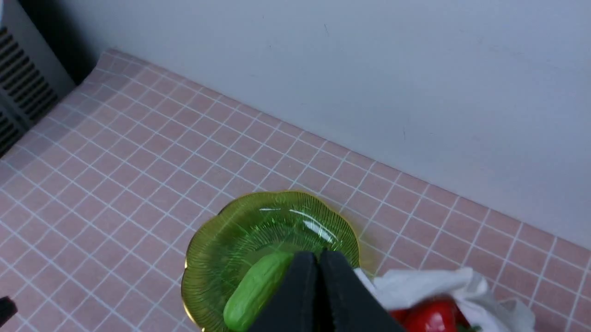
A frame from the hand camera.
[request] Estimate depth: pixel (284,247). (Unit: cm) Just the number.
[reply] 56.6
[request] Estimate depth: pixel (434,293). (Unit: cm) Just the number.
[reply] 43.5
[request] Estimate depth: pixel (310,247). (Unit: cm) Just the number.
[reply] 56.3
[request] Estimate depth: pixel (471,313). (Unit: cm) Just the number.
[reply] 42.1
